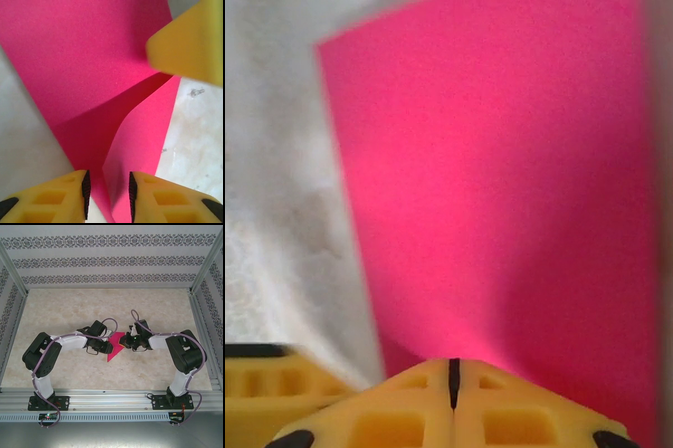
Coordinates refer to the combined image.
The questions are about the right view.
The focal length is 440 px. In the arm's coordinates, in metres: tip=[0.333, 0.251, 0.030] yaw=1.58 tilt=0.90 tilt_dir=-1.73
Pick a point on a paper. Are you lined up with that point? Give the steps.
Paper: pixel (509, 167)
Going straight down, the gripper lands at: (529, 343)
Offset right in the picture ~ -0.010 m
Offset up in the picture ~ 0.042 m
Picture right, in the arm's axes = (cos(yaw), sin(yaw)) = (cos(1.58), sin(1.58)) = (-0.009, 1.000)
Picture up, in the arm's axes = (-sin(yaw), cos(yaw)) = (-1.000, -0.009)
Move = offset right * picture right + offset up * picture up = -0.010 * (-0.009, 1.000) + 0.042 * (-1.000, -0.009) = (-0.042, -0.010) m
Goal = tip + move = (0.333, 0.251) + (-0.042, -0.010) = (0.291, 0.241) m
Distance to move = sqrt((-0.042)**2 + (-0.010)**2) = 0.043 m
Lined up (within 0.02 m)? 0.043 >= 0.02, so no
